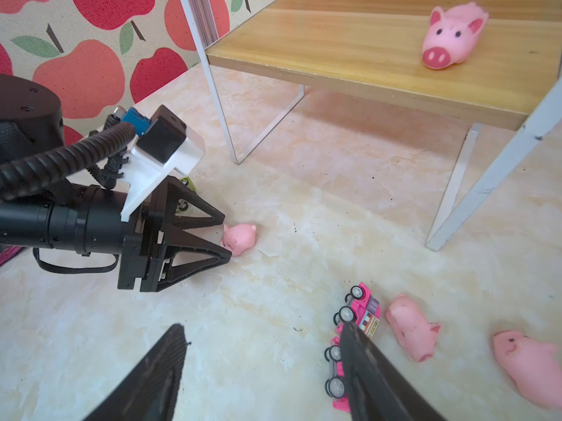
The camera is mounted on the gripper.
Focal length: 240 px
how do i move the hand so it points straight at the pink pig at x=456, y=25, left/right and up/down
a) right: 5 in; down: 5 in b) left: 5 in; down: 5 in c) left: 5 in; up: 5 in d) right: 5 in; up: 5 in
d
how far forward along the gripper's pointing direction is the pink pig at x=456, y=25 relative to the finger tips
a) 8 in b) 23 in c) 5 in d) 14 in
c
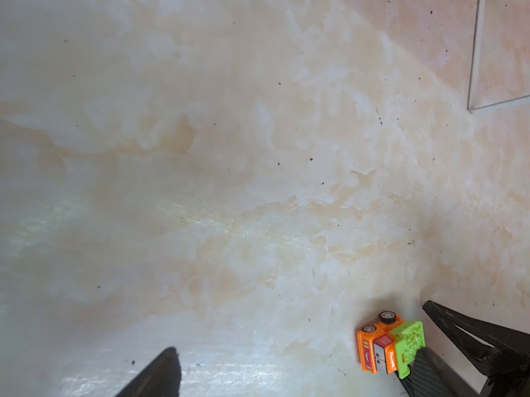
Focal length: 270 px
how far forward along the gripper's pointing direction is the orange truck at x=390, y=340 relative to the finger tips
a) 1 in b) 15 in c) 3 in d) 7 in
c
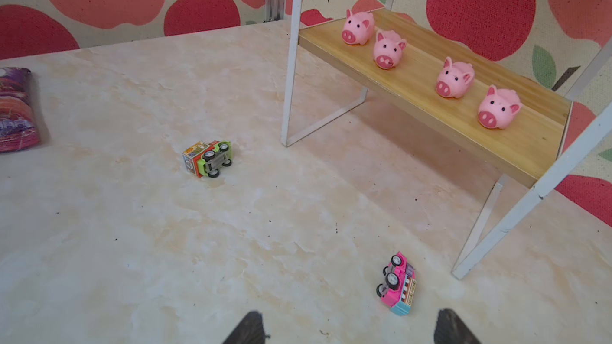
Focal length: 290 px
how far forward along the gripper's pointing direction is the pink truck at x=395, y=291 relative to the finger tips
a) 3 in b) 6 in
b
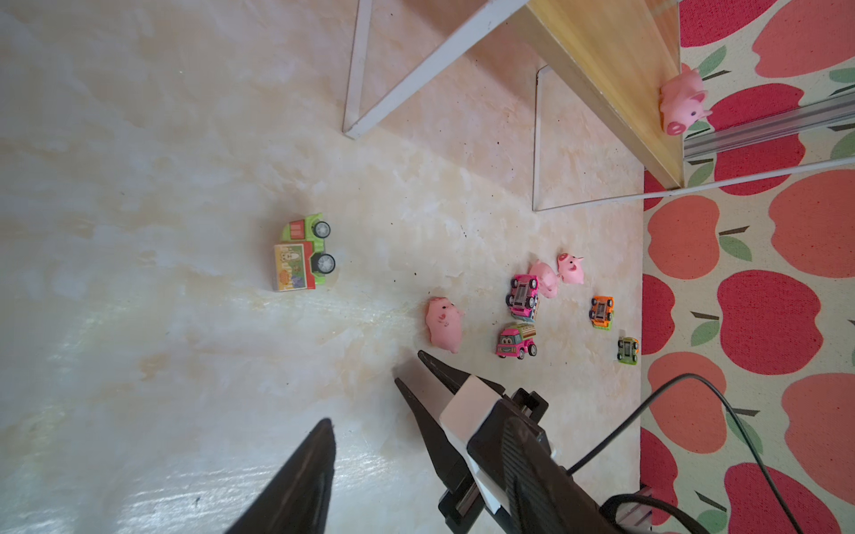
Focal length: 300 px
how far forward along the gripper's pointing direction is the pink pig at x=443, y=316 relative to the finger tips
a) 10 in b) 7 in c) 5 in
b
